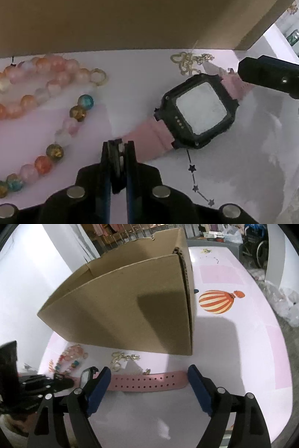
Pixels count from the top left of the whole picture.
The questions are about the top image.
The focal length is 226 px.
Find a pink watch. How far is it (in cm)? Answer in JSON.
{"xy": [196, 111], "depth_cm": 13.3}
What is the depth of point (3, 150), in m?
0.11
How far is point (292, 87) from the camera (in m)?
0.11
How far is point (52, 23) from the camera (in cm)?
13.1
